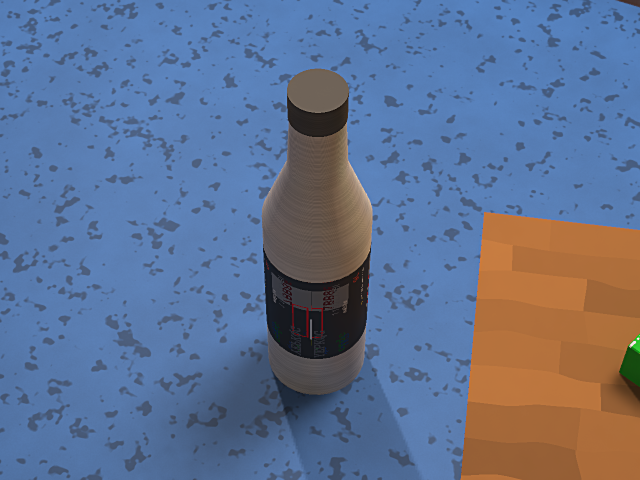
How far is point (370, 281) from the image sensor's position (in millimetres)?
833

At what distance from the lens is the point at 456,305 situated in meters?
0.821

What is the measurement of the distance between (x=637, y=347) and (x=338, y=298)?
7.57 inches

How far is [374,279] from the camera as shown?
0.834 meters

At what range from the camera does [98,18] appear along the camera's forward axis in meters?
0.988

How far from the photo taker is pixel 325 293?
27.46 inches

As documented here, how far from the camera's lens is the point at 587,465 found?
750mm

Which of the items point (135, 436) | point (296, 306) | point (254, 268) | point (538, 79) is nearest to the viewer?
point (296, 306)

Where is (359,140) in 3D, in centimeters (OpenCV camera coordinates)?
(2.8, -7.1, 91.0)

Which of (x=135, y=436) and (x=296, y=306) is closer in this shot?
(x=296, y=306)

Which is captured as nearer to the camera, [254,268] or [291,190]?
[291,190]

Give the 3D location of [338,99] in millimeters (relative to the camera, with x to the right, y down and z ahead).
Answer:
(9, -67, 613)

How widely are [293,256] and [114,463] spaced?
0.179m

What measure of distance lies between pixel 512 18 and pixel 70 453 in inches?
18.99

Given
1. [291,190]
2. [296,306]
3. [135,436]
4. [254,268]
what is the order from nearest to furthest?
[291,190], [296,306], [135,436], [254,268]

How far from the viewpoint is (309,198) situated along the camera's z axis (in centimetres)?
65.3

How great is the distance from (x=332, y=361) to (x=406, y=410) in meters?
0.058

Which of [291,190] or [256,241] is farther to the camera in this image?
[256,241]

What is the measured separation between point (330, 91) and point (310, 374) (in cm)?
21.1

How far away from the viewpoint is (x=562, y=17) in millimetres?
992

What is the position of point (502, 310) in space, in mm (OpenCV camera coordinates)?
(117, 45, 819)

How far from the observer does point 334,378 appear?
2.522ft

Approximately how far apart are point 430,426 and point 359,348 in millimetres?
63
